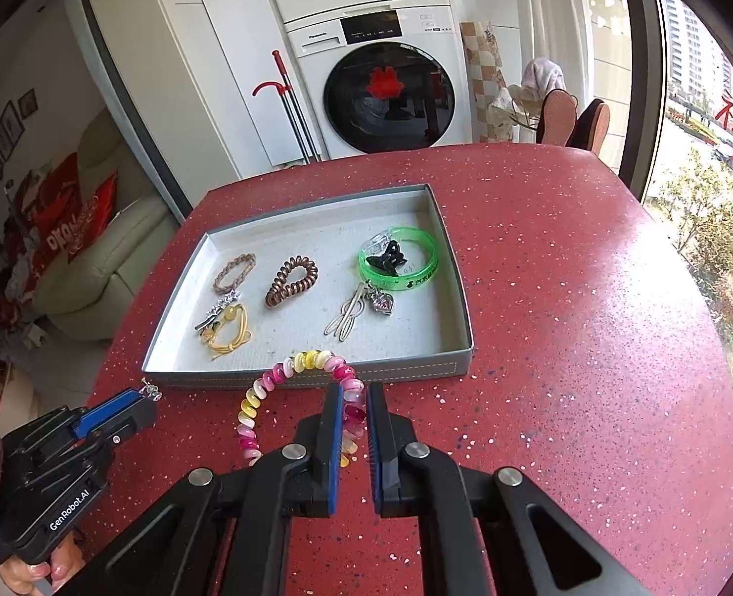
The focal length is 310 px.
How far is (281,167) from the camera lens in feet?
4.093

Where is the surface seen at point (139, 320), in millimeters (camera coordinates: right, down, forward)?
(-317, 26, 340)

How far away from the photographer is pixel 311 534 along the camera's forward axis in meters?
0.153

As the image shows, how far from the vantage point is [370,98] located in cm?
96.8

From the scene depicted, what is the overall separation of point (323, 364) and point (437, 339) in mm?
120

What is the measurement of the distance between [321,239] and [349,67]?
0.939m

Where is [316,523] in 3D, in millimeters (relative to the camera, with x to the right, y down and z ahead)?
(-31, 147, 158)

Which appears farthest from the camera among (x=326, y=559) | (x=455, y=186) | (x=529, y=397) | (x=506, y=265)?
(x=455, y=186)

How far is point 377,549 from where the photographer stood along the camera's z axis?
140mm

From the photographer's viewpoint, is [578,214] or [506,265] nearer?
[506,265]

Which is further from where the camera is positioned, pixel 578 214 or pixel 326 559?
pixel 578 214

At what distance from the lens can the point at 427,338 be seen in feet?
0.754

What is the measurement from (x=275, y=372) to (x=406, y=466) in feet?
0.269

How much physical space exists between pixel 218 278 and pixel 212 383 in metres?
0.150

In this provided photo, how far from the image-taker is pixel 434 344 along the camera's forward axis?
226 millimetres

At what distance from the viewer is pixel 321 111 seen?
1.023 meters

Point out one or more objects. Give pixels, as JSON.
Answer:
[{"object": "pink-and-yellow spiral hair tie", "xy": [271, 384]}]

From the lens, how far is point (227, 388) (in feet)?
0.771
